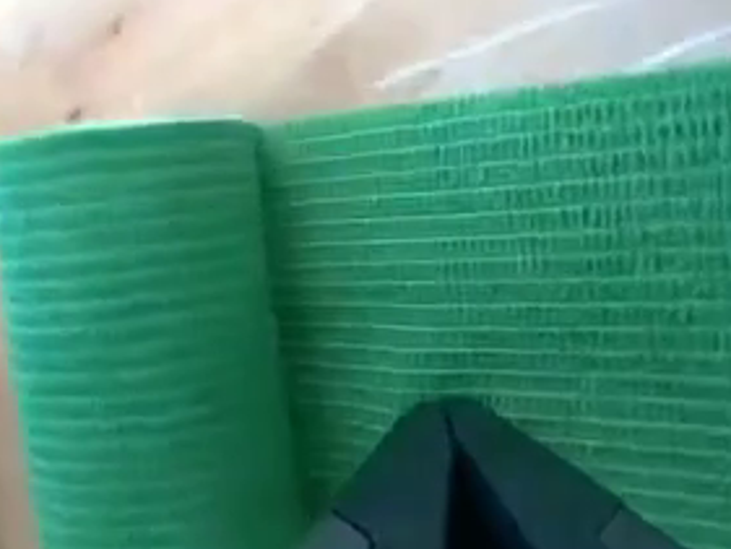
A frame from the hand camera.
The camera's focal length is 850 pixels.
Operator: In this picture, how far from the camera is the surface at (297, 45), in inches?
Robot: About 4.5 in.
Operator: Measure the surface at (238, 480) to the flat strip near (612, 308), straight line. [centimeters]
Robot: About 5.2 cm.
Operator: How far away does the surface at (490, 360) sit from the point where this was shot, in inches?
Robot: About 4.0 in.
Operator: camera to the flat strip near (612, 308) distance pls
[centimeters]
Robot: About 9.3 cm.
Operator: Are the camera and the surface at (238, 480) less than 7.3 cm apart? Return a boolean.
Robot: False
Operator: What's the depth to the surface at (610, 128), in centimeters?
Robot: About 9.0 cm.
